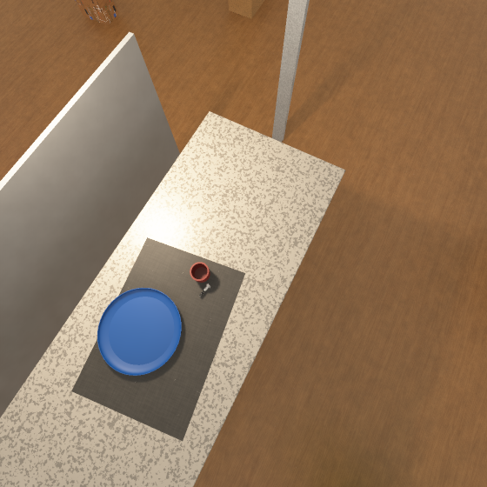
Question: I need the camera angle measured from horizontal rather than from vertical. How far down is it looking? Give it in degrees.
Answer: 73

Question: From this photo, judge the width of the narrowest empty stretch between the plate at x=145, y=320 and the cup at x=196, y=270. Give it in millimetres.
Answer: 95

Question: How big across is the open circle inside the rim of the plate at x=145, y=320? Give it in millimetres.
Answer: 258

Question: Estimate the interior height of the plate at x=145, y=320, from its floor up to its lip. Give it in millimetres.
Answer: 19

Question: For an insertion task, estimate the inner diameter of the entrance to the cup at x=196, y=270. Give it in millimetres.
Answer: 52

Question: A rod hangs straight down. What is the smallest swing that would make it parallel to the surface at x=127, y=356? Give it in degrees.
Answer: 90

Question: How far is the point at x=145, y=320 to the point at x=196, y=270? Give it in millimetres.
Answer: 225

